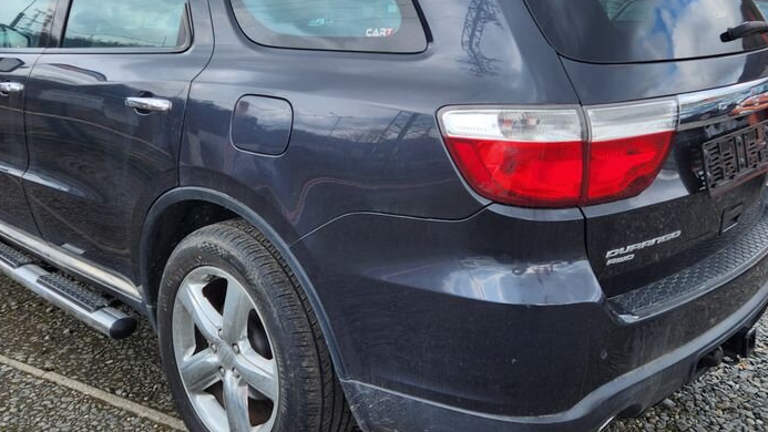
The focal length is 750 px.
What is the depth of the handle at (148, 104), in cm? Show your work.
Opposite edges: (125, 104), (171, 106)
Physical size ≈ 14.6 cm
Size in pixels = √((171 − 125)² + (106 − 104)²) = 46 px
Depth = focal length × physical size / size in pixels = 750 × 14.6 / 46 = 238.0 cm
